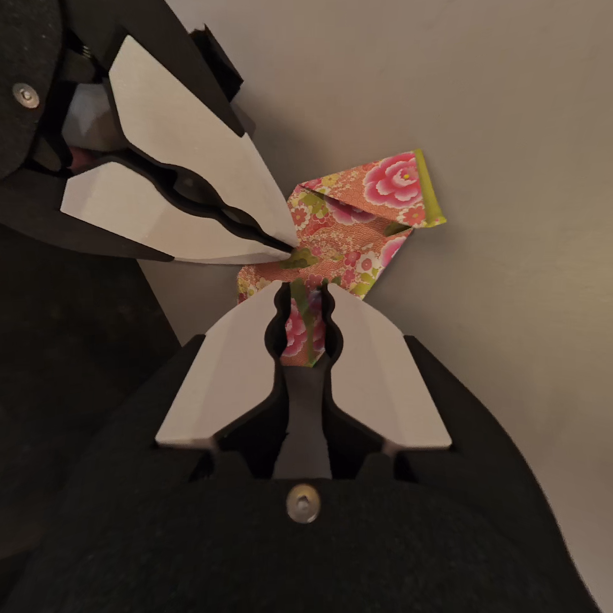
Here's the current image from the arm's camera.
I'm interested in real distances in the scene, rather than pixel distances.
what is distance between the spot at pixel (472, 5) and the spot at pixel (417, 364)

14.3 cm

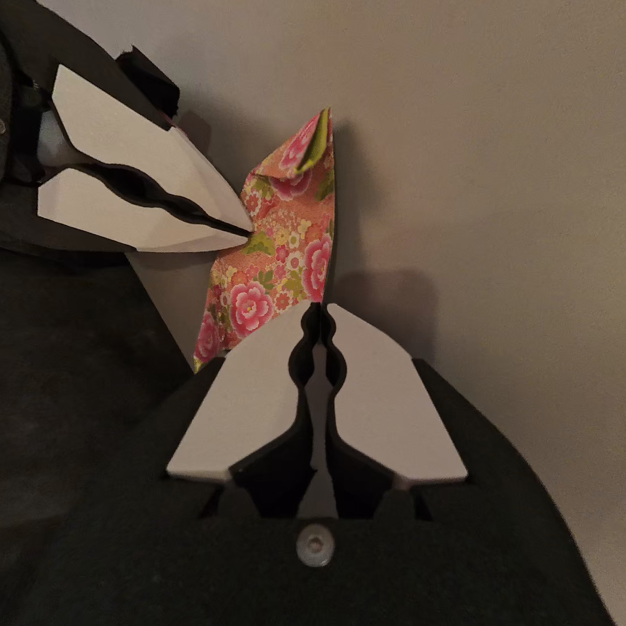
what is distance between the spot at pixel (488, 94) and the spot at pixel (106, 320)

29.4 cm

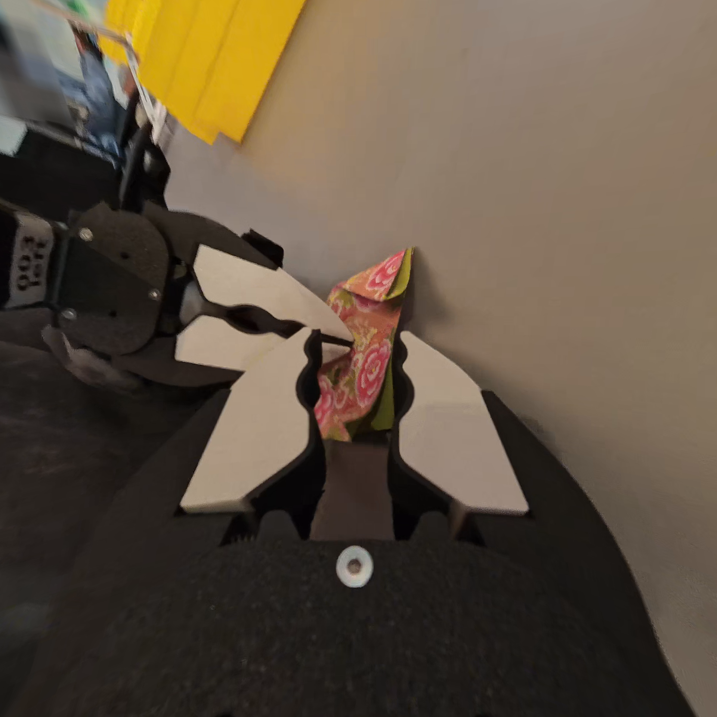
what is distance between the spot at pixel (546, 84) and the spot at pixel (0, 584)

33.6 cm

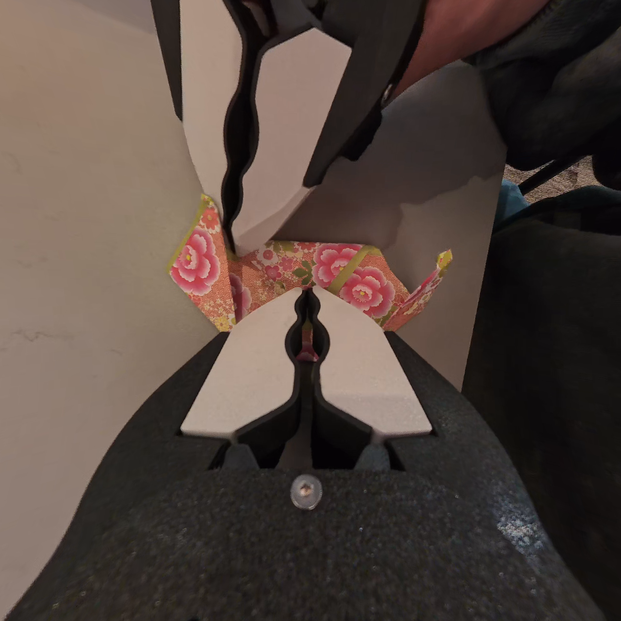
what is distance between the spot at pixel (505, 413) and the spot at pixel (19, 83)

32.4 cm

